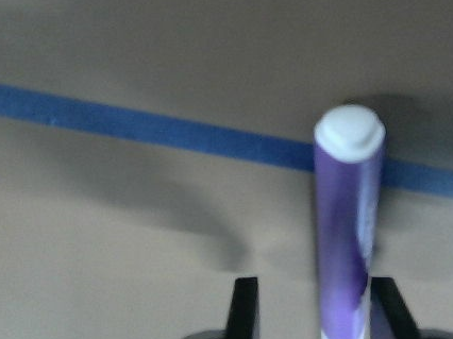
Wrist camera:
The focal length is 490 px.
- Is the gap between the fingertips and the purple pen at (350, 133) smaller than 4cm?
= no
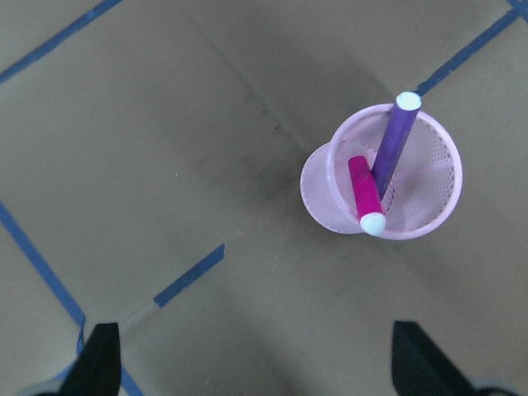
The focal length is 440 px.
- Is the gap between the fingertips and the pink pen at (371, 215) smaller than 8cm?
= no
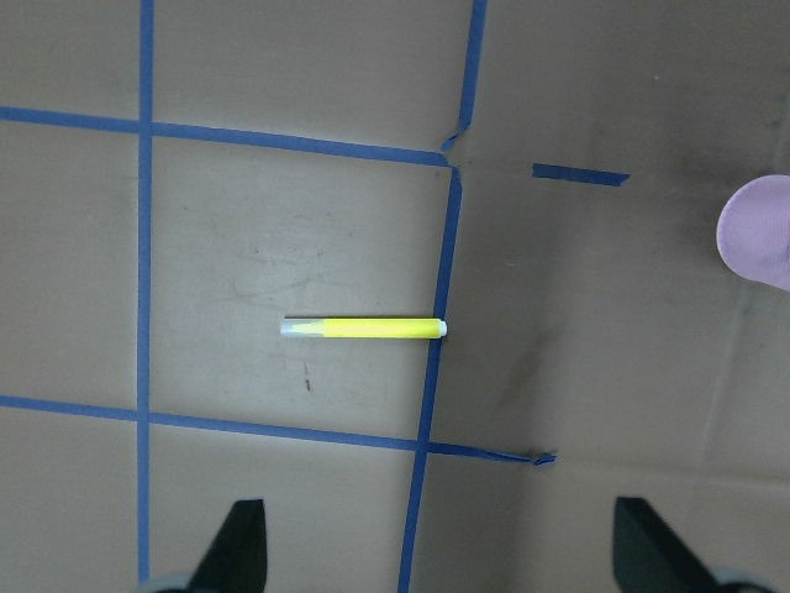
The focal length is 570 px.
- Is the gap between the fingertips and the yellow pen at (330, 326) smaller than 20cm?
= no
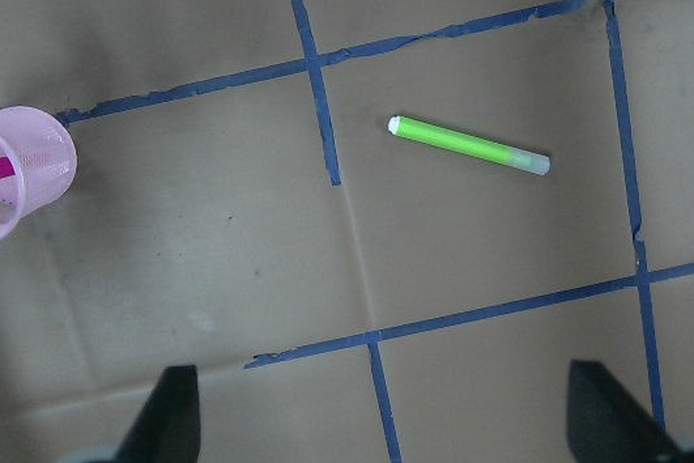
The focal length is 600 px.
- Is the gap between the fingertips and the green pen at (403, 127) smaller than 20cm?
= no
